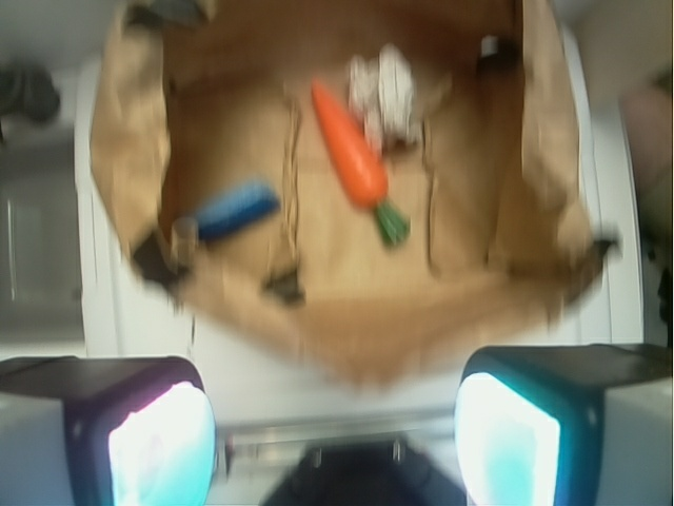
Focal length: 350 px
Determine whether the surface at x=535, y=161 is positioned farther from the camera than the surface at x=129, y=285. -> no
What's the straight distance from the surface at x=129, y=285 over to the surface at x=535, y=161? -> Looks like 279 millimeters.
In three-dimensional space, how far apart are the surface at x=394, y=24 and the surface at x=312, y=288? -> Best guess: 199 millimeters.
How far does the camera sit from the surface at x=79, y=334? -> About 271 millimeters from the camera.
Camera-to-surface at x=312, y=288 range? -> I'd say 261 millimeters.
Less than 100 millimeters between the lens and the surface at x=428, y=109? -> no
